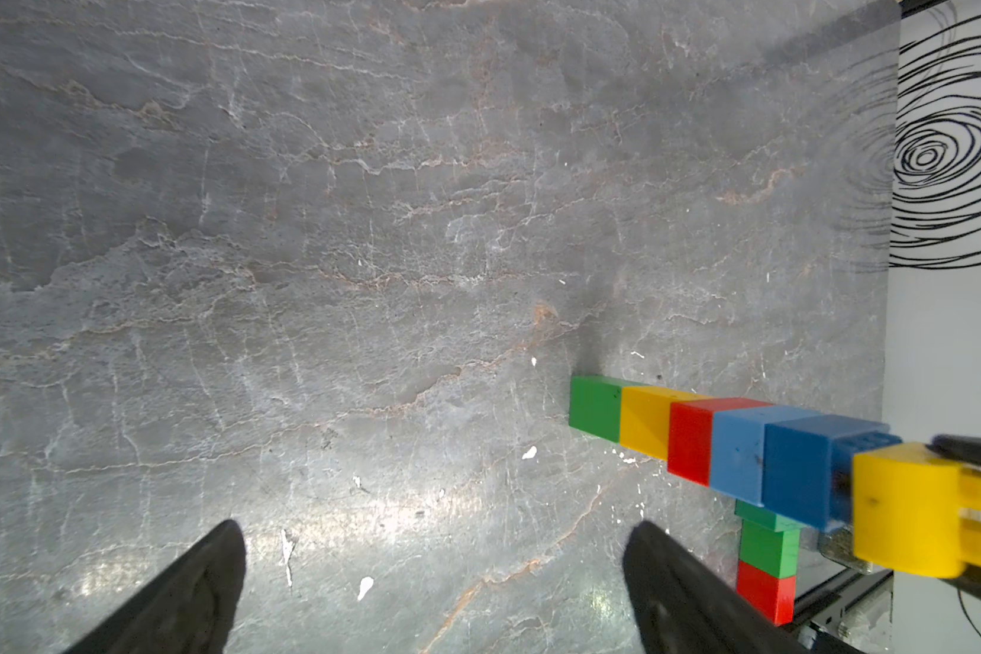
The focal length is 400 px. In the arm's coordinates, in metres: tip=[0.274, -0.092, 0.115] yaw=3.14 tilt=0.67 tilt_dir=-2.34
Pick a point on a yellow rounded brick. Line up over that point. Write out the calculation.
Yellow rounded brick: pixel (889, 506)
Where the gripper would land: (328, 423)
Gap right in the picture: about 0.149 m
Gap up in the picture: about -0.011 m
Picture right, in the arm's axes = (cos(yaw), sin(yaw)) = (cos(3.14), sin(3.14)) = (-1.000, 0.002)
Picture up, in the arm's axes = (-sin(yaw), cos(yaw)) = (-0.002, -1.000)
Move = gap right * picture right + gap up * picture up = 0.149 * (-1.000, 0.002) + (-0.011) * (-0.002, -1.000) = (-0.149, 0.011) m
Target = tip + move = (0.274, -0.092) + (-0.149, 0.011) = (0.125, -0.081) m
Length of the move = sqrt((-0.149)^2 + 0.011^2) = 0.149 m
Lined up already (within 0.02 m)? 0.149 >= 0.02, so no
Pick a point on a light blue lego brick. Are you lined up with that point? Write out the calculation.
Light blue lego brick: pixel (739, 425)
Where the gripper would land: (328, 423)
Gap right in the picture: about 0.143 m
Gap up in the picture: about 0.005 m
Picture right, in the arm's axes = (cos(yaw), sin(yaw)) = (cos(3.14), sin(3.14)) = (-1.000, 0.002)
Picture up, in the arm's axes = (-sin(yaw), cos(yaw)) = (-0.002, -1.000)
Move = gap right * picture right + gap up * picture up = 0.143 * (-1.000, 0.002) + 0.005 * (-0.002, -1.000) = (-0.143, -0.005) m
Target = tip + move = (0.274, -0.092) + (-0.143, -0.005) = (0.131, -0.097) m
Length of the move = sqrt((-0.143)^2 + (-0.005)^2) = 0.143 m
Lined up (within 0.02 m)? 0.143 >= 0.02, so no
